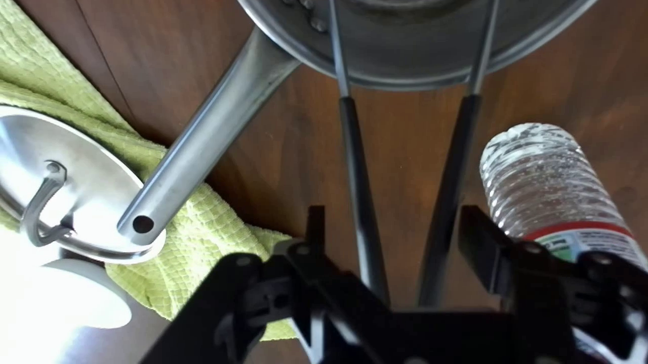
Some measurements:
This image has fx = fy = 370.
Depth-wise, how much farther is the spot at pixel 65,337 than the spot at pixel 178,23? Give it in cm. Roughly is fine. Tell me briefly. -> Around 39 cm deeper.
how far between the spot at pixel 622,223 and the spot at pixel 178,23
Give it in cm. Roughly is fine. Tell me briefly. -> Straight line: 29 cm.
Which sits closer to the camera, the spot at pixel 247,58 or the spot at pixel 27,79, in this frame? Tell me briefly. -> The spot at pixel 247,58 sits closer.
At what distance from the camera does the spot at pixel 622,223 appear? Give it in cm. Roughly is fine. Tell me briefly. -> The depth is 19 cm.
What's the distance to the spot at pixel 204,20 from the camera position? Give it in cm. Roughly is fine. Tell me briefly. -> Maybe 24 cm.
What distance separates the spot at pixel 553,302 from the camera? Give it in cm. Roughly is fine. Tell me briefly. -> Around 9 cm.
